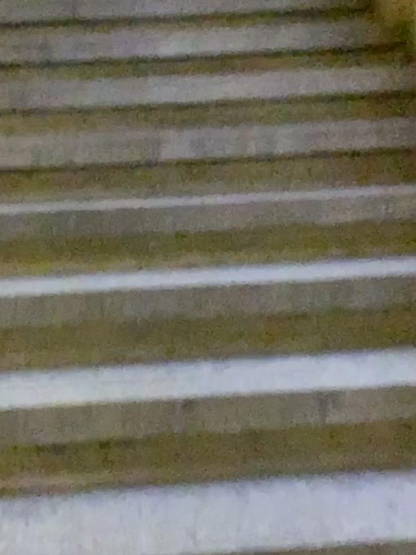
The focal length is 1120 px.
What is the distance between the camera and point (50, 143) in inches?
109

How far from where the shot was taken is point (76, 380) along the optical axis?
1.96 metres

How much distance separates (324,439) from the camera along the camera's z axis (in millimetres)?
1948

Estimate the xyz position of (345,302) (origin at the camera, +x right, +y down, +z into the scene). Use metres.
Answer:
(0.26, 0.05, 2.18)

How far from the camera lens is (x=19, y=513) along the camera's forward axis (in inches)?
62.7

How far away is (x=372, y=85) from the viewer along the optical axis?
3140 mm

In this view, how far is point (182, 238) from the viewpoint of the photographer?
2517 millimetres

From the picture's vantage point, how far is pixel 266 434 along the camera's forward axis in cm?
195

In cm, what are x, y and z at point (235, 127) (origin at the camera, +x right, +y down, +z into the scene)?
(7, -38, 290)

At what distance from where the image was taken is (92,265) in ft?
7.95

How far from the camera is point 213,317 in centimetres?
218
